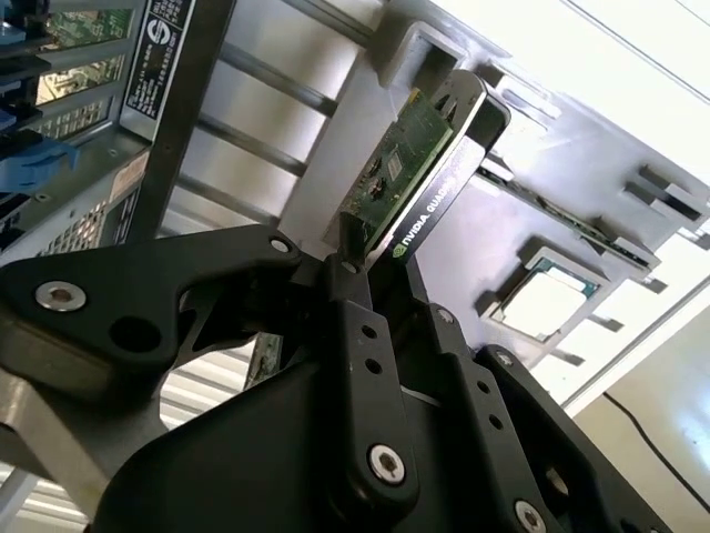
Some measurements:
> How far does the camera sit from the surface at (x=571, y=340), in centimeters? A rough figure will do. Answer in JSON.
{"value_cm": 32}
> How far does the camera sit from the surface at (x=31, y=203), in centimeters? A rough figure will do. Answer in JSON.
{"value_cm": 14}
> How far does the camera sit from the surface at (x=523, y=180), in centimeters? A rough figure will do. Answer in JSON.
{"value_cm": 25}
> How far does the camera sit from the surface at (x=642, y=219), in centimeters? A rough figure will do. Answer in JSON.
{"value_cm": 26}
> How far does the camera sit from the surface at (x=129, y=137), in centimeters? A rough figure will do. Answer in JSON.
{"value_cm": 22}
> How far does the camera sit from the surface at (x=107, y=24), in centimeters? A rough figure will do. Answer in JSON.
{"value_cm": 20}
